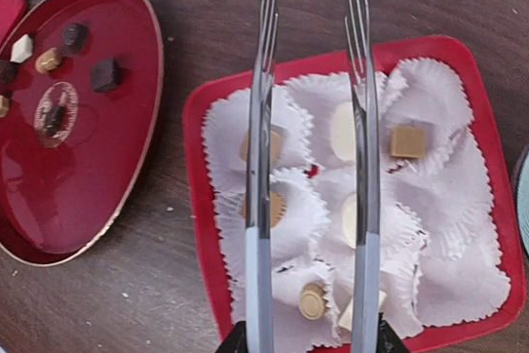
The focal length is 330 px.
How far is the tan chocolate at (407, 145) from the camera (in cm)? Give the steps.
Physical size ≈ 2.1 cm
Edge pixels: (407, 157), (409, 126)
Size in the image = √((409 − 407)² + (157 − 126)²) = 31 px
Depth = focal length × physical size ÷ size in the image = 330 × 2.1 ÷ 31 = 22.4 cm
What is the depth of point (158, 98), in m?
0.230
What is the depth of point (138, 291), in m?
0.238
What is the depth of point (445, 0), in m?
0.251
